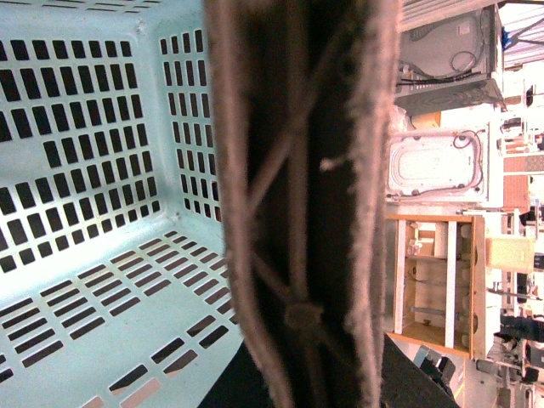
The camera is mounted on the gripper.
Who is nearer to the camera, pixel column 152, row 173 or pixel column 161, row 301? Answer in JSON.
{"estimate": "pixel column 161, row 301"}

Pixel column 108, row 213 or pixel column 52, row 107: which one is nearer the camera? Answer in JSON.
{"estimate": "pixel column 52, row 107"}

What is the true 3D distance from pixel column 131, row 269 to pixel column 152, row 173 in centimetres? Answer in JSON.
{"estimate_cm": 9.8}

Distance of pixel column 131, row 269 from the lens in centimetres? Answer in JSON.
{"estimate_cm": 31.1}

